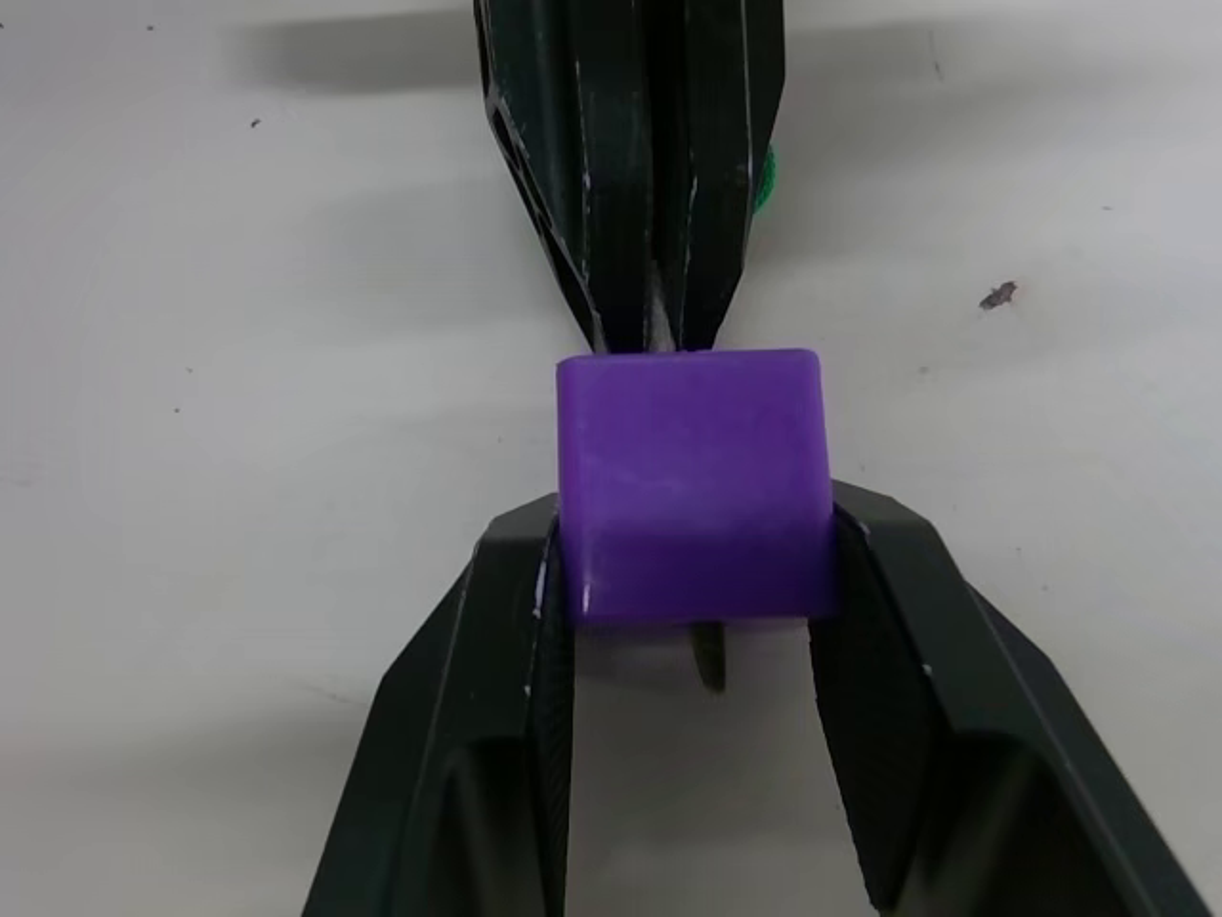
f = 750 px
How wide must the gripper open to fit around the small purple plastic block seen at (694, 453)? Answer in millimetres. 29 mm
